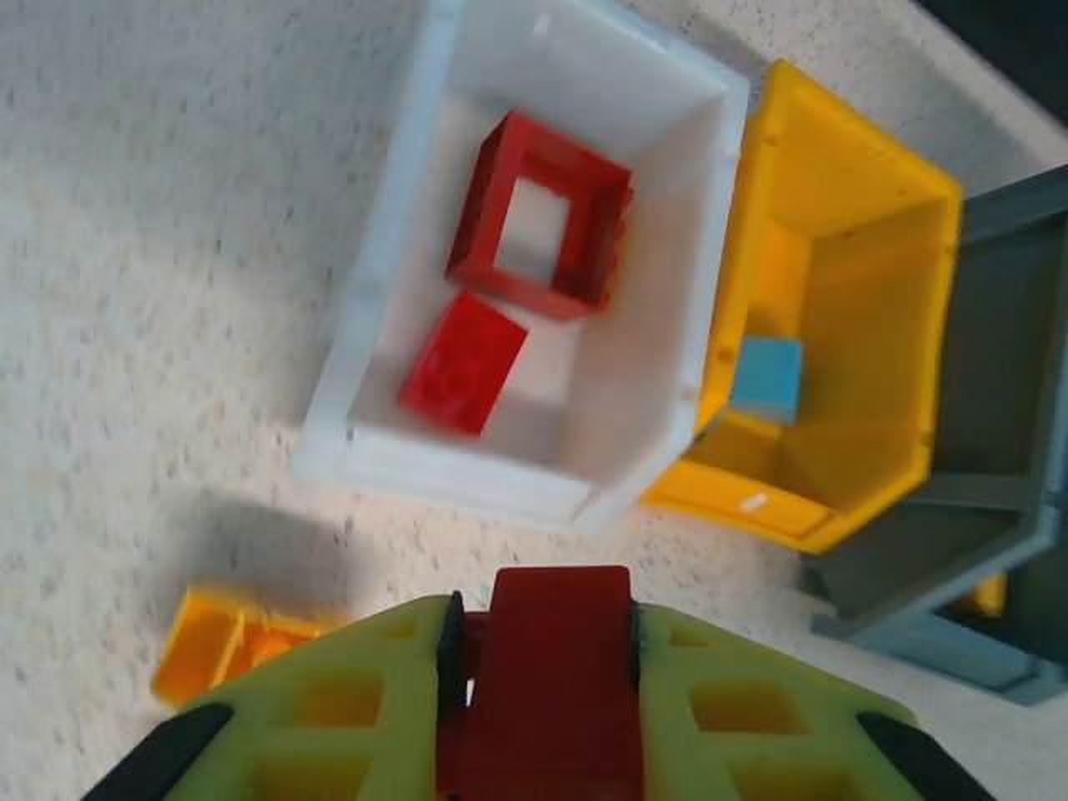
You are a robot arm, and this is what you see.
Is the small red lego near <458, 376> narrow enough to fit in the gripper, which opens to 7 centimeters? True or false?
True.
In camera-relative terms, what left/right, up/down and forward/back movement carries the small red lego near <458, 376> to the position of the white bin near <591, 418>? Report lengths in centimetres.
5.2 centimeters right; 1.6 centimeters down; 2.5 centimeters forward.
